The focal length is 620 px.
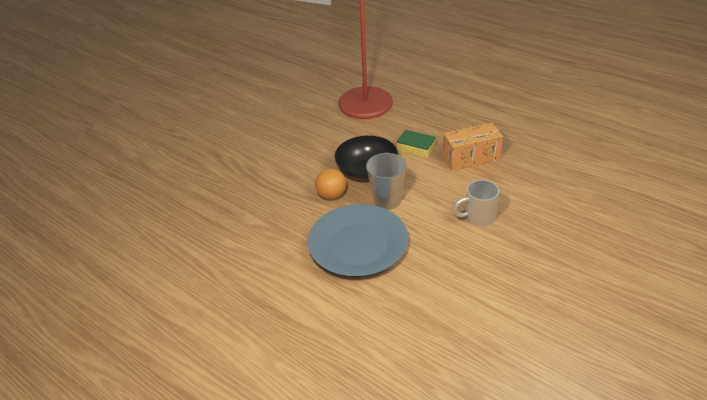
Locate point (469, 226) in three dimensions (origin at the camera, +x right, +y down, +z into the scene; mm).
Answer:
(264, 60, 1403)

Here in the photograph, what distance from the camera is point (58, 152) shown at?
1.717 m

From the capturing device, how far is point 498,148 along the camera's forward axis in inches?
60.75

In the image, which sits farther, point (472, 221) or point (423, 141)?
point (423, 141)

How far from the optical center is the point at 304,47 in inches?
82.09

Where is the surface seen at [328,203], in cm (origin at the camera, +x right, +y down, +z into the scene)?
(-6.1, 0.9, 148.9)

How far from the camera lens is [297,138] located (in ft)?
5.562

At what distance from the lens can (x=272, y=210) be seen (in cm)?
148.3

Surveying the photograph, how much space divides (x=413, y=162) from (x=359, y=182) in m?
0.156

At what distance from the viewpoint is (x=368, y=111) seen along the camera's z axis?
174.2cm

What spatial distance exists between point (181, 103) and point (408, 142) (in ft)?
2.394

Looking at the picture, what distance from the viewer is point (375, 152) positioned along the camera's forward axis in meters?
1.605

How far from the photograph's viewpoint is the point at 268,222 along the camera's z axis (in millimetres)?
1452

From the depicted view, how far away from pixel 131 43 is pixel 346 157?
1065 mm

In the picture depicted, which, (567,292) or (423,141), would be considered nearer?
(567,292)

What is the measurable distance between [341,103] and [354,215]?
0.467m

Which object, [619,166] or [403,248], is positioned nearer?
[403,248]
